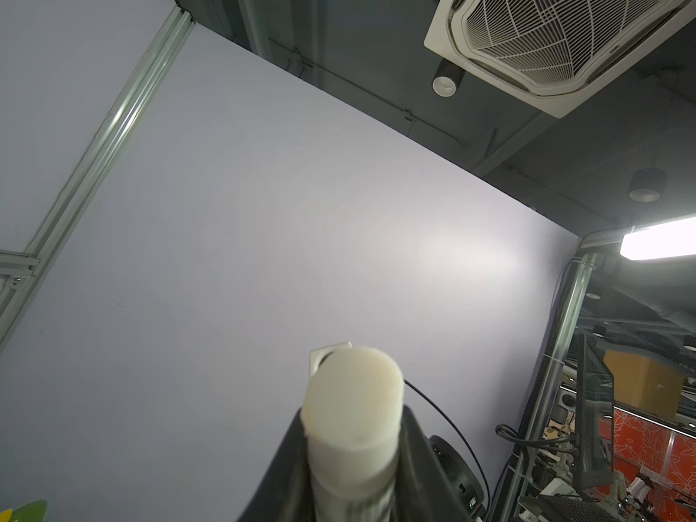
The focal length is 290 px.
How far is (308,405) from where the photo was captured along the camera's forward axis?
0.224ft

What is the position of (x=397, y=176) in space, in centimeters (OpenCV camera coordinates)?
(11.3, -17.9, 65.7)

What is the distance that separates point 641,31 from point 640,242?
4.568 feet

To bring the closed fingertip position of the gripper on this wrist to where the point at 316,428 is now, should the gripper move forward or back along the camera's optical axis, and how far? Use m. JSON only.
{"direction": "back", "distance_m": 0.031}

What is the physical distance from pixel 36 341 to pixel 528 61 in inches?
86.99

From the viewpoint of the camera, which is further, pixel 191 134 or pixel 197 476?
pixel 191 134

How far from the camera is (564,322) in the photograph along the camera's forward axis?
0.641 metres

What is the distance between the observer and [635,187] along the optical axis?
6.341ft

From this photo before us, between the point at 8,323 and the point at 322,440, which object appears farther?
the point at 8,323

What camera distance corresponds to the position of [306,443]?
79mm

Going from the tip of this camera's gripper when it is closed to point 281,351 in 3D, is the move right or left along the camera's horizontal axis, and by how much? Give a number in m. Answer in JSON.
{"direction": "left", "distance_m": 0.135}

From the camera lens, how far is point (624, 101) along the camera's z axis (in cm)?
210.2

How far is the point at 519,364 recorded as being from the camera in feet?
2.112

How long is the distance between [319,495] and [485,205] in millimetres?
704

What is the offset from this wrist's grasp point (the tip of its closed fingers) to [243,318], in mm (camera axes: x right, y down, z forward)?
(-210, 58, 497)

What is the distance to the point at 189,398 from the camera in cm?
56.8

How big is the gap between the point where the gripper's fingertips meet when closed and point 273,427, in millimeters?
563

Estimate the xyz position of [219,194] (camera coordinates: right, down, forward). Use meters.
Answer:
(-0.265, -0.129, 0.614)

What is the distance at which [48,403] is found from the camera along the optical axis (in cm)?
54.5

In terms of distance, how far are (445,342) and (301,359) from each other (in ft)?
1.008

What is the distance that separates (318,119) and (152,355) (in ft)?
1.847

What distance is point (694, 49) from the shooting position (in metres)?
1.692

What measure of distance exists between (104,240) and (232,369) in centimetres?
34.4

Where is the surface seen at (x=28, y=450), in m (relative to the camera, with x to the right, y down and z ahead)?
(-0.567, 0.315, 0.535)

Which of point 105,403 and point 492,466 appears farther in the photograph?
point 492,466
